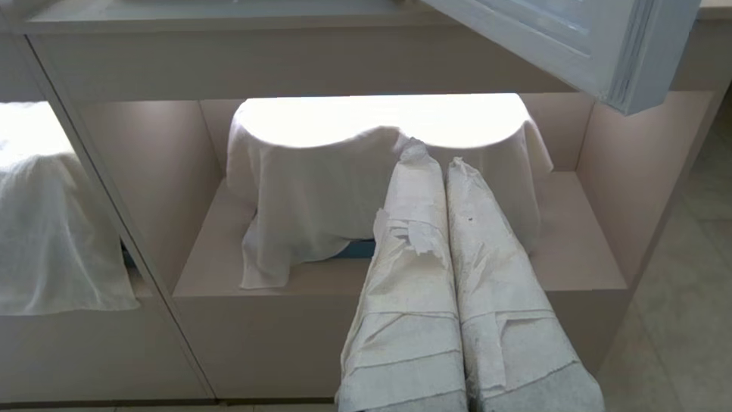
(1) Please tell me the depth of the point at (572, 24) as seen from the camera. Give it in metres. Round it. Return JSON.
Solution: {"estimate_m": 0.33}
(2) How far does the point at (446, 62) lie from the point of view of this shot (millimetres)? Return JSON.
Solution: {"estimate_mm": 576}
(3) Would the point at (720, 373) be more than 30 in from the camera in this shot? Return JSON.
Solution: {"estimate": true}
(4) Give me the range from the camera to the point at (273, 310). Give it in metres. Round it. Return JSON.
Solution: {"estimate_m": 0.92}
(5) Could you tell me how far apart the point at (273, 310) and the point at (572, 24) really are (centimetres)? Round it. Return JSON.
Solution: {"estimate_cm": 74}
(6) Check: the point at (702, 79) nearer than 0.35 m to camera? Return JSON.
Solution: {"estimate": false}
